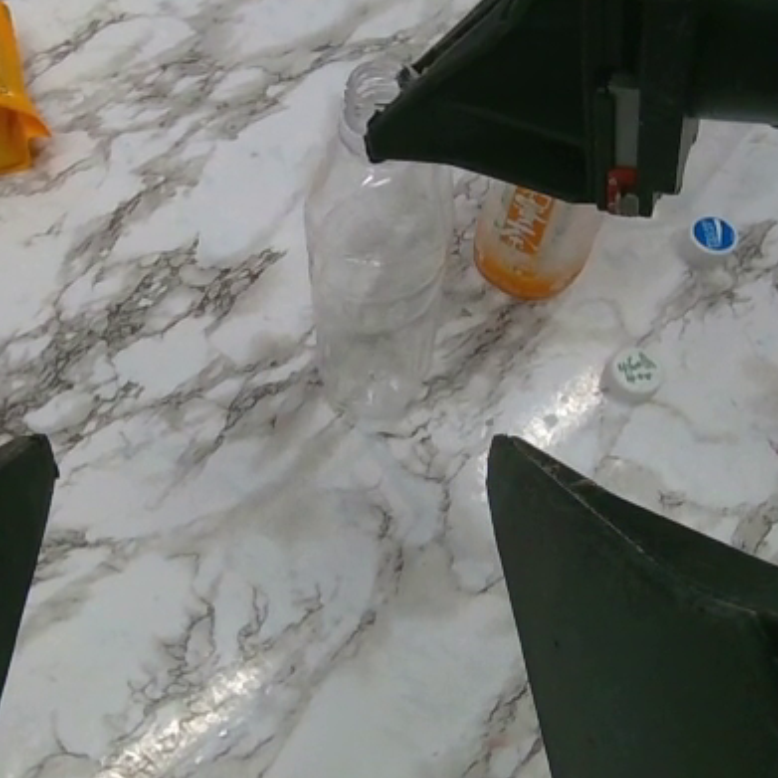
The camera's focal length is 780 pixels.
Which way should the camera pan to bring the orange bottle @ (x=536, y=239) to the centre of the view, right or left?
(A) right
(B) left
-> (A) right
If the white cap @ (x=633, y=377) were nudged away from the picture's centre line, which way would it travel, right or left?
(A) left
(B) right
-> (B) right
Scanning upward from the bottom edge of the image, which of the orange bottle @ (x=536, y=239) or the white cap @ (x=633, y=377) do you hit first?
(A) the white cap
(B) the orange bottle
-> (A) the white cap
